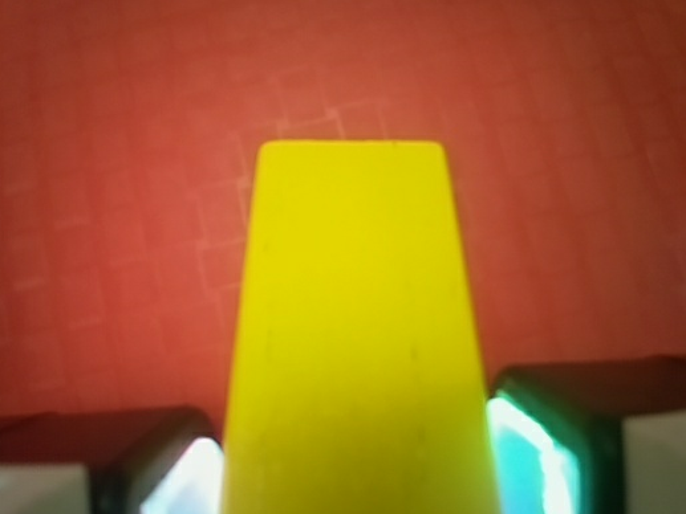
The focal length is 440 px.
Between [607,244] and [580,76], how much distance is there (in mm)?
28

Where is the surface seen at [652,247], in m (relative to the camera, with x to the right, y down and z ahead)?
(0.048, -0.002, 0.065)

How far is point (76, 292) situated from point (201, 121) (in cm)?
3.2

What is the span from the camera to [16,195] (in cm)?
6.7

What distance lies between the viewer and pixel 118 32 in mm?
72

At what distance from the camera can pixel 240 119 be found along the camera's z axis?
69mm

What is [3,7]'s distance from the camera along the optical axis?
7.3cm

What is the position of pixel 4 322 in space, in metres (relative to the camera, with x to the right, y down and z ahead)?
(-0.052, 0.010, 0.064)

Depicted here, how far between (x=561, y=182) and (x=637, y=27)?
3.4cm

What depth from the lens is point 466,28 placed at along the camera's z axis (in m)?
0.07

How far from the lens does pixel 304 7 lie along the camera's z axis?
7.2cm

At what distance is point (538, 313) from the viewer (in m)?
0.06

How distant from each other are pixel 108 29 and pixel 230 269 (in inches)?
1.81

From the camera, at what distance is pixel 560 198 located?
0.07 metres

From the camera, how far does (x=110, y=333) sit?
0.208ft

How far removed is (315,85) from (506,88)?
0.100 feet

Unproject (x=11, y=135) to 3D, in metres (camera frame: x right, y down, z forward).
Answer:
(-0.054, -0.020, 0.069)

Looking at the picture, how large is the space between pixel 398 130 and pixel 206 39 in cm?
3.5
